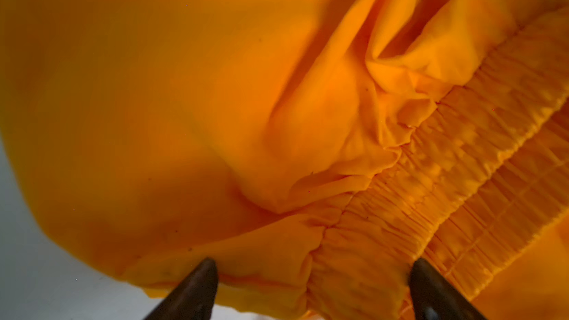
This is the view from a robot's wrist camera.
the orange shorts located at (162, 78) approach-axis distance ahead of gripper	4.3 centimeters
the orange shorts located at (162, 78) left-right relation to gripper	left
